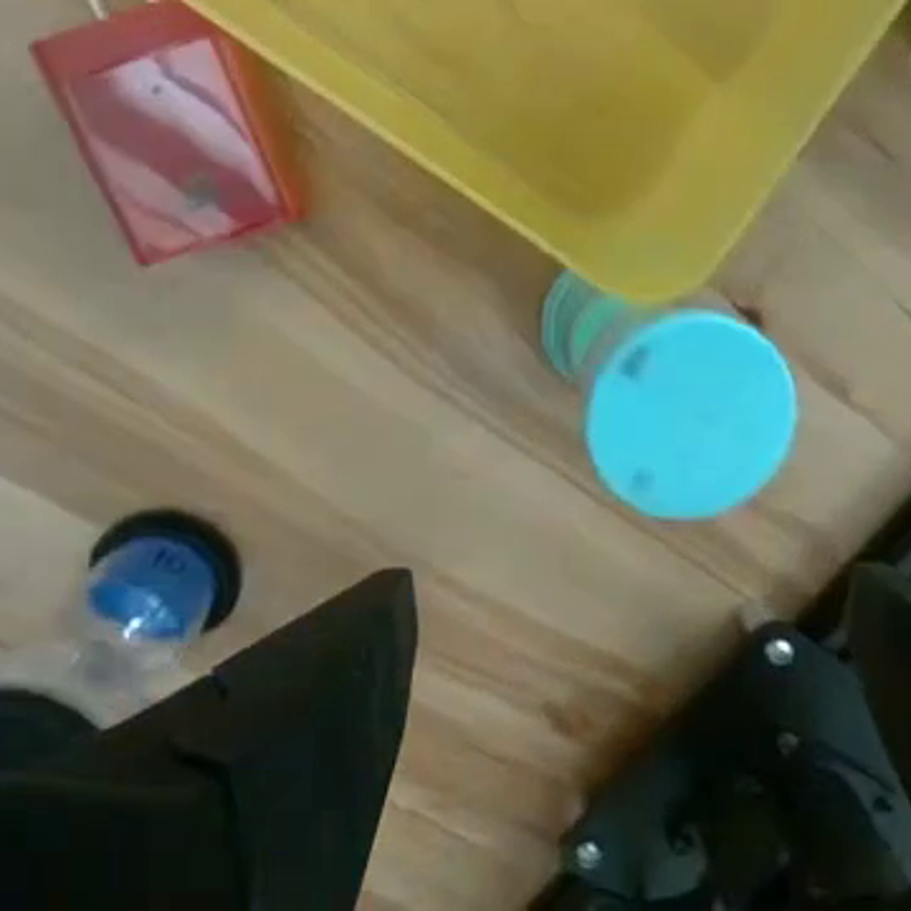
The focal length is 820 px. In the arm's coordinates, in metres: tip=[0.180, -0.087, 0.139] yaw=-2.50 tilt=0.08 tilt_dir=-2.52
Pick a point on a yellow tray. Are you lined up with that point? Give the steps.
Yellow tray: at (613, 115)
Where the gripper would land: (597, 443)
Offset right in the image ≈ 0.015 m
Offset up in the image ≈ 0.064 m
Image right, in the arm's axes = (cos(yaw), sin(yaw)) = (cos(-2.50), sin(-2.50)) = (-0.801, -0.598)
Image up, in the arm's axes = (-sin(yaw), cos(yaw)) = (0.598, -0.801)
Move = offset right × image right + offset up × image up = 0.015 × (-0.801, -0.598) + 0.064 × (0.598, -0.801) = (0.026, -0.060) m
New position = tip + move = (0.180, -0.087) + (0.026, -0.060) = (0.206, -0.147) m
Distance to move = √(0.026² + (-0.060)²) = 0.065 m
Lined up (within 0.02 m)? 0.065 ≥ 0.02, so no
